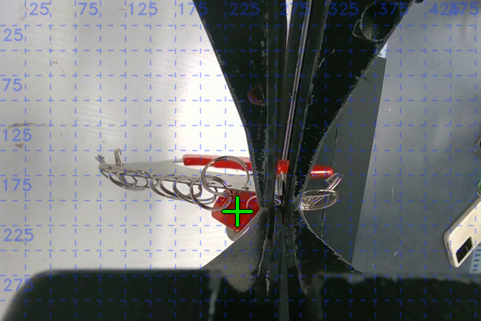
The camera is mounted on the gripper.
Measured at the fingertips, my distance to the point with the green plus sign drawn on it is 1 inch.
